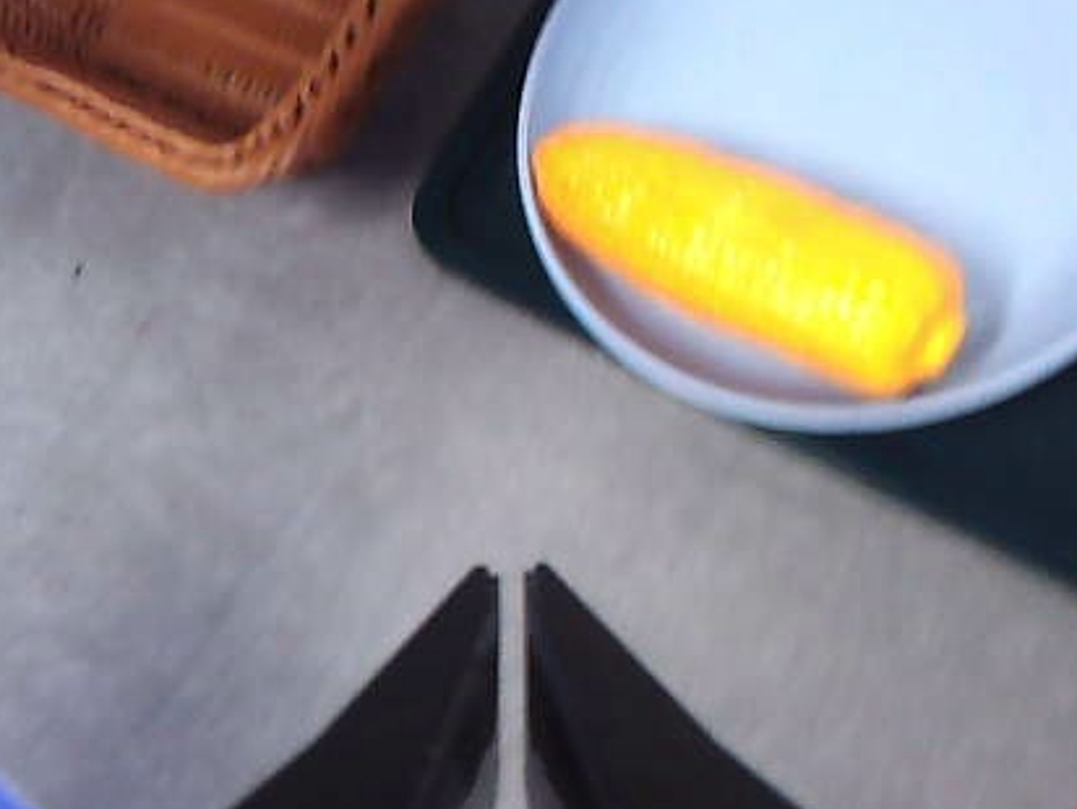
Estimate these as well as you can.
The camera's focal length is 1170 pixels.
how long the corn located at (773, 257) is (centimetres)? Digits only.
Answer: 13.7
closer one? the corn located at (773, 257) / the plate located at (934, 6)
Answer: corn
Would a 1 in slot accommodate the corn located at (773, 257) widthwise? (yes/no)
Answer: no
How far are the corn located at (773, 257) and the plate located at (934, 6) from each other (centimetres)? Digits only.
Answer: 11.8
